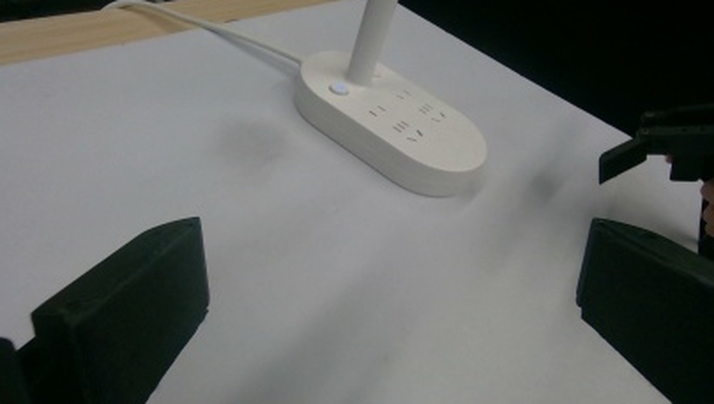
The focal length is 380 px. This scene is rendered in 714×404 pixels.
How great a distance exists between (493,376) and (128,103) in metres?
0.313

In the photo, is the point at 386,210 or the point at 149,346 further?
the point at 386,210

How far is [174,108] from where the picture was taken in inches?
11.65

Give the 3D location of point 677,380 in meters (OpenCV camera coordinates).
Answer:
(0.056, 0.031, 0.066)

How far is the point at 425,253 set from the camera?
0.267 m

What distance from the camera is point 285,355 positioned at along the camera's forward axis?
197 mm

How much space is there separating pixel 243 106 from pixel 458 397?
264 mm

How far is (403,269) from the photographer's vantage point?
0.831 ft

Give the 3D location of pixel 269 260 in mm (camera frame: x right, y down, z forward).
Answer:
(-53, 35, 231)

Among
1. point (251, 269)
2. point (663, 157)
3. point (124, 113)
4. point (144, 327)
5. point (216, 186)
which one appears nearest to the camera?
point (144, 327)

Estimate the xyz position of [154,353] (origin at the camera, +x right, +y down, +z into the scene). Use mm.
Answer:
(-36, 27, 68)

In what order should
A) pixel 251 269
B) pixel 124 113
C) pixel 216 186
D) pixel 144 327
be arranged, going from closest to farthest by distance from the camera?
pixel 144 327
pixel 251 269
pixel 216 186
pixel 124 113

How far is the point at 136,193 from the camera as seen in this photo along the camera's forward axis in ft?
0.776

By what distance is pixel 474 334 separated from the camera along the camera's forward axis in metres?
0.235

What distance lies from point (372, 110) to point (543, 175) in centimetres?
18.6

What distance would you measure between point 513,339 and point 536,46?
0.500m

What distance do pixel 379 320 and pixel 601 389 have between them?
0.477 ft

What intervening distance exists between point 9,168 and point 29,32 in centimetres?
19.5

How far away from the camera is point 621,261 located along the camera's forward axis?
7.6cm

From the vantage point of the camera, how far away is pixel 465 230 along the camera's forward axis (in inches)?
11.53

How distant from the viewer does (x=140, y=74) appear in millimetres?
312

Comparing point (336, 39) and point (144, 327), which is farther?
point (336, 39)
